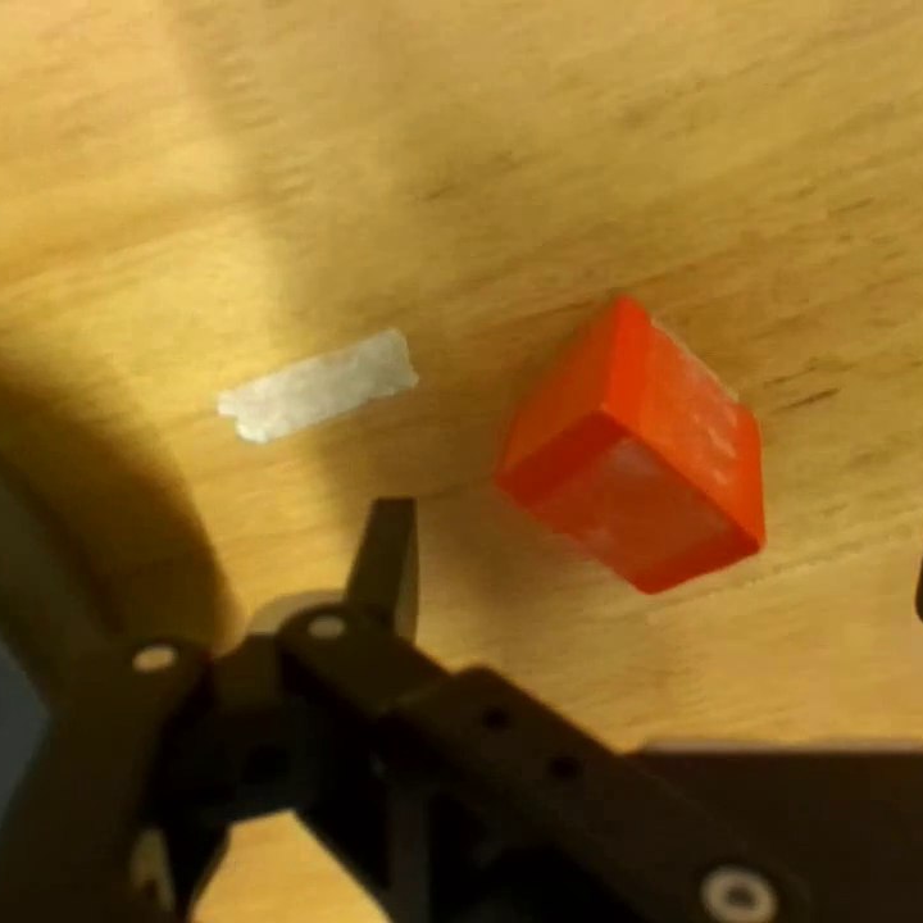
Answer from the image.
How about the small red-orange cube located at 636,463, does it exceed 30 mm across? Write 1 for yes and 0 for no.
1
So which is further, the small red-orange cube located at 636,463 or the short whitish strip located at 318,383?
The short whitish strip is further away.
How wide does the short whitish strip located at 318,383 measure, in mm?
Somewhere near 13 mm.
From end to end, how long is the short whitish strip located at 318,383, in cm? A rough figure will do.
4 cm.
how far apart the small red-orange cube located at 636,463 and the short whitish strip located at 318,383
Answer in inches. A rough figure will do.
About 3 in.
